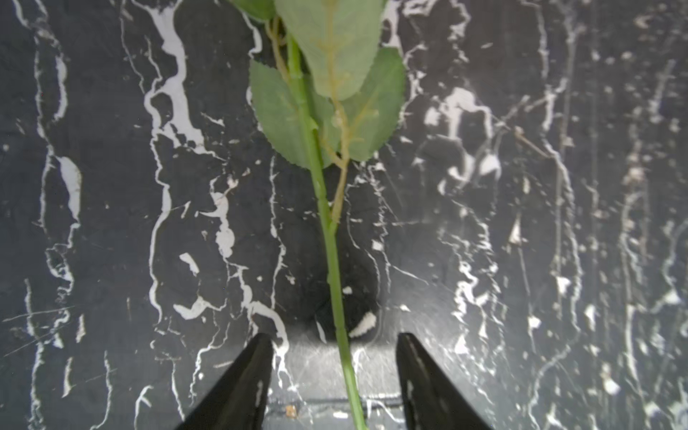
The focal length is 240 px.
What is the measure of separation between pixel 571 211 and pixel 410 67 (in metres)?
0.10

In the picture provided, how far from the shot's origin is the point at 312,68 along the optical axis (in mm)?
93

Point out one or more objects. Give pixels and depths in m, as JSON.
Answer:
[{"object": "stem", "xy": [331, 253], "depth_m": 0.111}]

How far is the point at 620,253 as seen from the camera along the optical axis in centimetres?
11.1

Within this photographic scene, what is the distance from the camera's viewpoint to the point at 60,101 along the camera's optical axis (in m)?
0.11

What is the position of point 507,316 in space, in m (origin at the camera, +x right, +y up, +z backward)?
(0.080, -0.047, -0.113)

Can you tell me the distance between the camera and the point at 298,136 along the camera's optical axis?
10.6cm

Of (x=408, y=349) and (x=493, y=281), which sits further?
(x=493, y=281)

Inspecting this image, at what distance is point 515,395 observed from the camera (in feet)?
0.38

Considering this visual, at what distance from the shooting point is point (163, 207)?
0.11 m

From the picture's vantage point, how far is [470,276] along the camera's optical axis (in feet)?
0.37

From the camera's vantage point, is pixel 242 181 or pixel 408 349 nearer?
pixel 408 349

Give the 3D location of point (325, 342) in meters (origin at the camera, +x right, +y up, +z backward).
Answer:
(-0.005, -0.058, -0.113)

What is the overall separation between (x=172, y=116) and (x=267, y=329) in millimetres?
101

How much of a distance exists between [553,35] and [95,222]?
0.22 m

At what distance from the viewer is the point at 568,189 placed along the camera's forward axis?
0.360 feet

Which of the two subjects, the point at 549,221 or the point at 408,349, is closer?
the point at 408,349

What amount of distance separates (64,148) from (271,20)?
0.11 metres
